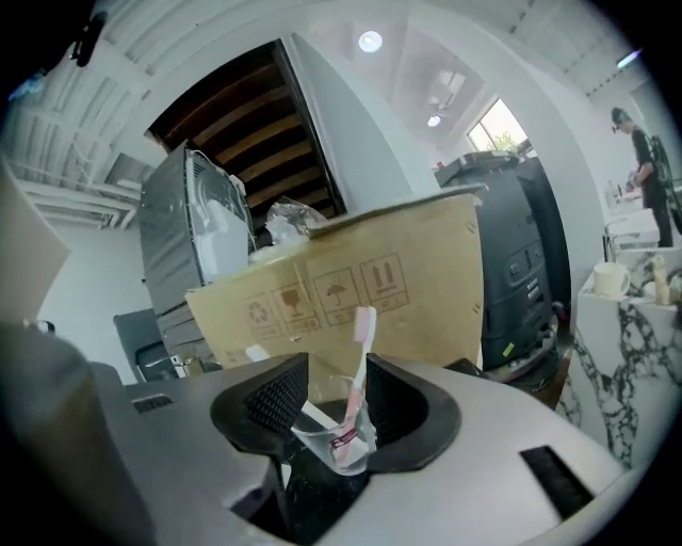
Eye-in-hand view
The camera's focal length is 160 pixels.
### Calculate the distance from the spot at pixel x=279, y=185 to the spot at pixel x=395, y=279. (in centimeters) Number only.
186.3

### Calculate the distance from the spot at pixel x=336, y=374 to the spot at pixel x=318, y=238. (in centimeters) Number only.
21.3

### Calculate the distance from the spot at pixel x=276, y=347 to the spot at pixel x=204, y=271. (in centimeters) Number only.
57.5

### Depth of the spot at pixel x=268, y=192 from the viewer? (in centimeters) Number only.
160.6

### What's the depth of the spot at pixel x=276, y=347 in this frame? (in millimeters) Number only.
230

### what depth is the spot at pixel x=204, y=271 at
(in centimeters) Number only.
54.7

